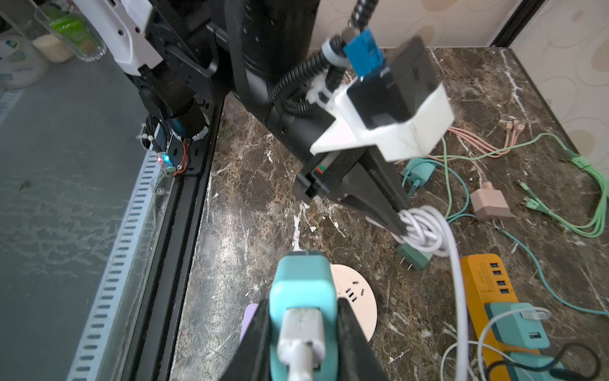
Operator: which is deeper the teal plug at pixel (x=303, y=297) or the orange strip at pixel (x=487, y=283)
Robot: The orange strip
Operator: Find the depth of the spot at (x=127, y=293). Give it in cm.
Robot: 31.0 centimeters
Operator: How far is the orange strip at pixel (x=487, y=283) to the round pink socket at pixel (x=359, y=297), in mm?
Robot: 178 millimeters
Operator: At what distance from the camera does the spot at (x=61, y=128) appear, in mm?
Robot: 435 millimeters
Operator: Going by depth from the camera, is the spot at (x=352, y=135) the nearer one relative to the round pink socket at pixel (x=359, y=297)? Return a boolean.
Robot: True
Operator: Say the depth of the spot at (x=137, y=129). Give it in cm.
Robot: 43.7 centimeters
